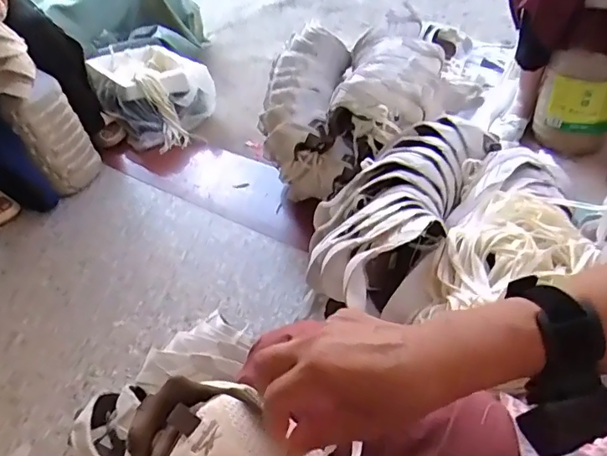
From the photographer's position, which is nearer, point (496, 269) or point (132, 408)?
point (496, 269)

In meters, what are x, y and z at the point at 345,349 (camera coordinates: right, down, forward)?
(0.026, 0.075, 0.315)

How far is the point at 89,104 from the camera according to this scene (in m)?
1.539

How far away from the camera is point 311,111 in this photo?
1.109m

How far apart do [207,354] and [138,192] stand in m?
0.748

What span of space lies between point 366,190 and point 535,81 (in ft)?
2.730

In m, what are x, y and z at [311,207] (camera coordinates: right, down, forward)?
(0.021, -0.051, 1.289)

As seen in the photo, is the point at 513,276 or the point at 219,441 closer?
the point at 219,441

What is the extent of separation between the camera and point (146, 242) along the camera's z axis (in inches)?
51.62

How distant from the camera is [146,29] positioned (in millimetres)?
1907

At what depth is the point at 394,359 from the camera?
0.312 metres

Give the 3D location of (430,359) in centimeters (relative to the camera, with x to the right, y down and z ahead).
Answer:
(7.7, 7.9, 30.9)

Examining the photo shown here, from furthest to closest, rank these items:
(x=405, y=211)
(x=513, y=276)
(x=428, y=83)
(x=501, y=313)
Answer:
(x=428, y=83) > (x=405, y=211) > (x=513, y=276) > (x=501, y=313)

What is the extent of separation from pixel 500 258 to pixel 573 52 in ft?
3.002

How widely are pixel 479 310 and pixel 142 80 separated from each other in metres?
1.420

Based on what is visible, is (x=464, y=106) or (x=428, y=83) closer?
(x=428, y=83)

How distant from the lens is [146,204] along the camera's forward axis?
1.403 meters

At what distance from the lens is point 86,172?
1448mm

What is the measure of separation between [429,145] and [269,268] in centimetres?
43.2

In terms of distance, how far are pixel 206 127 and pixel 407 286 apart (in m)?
1.082

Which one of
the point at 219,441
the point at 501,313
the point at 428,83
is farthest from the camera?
the point at 428,83

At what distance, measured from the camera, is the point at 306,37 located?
3.870 ft

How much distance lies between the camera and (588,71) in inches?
53.56
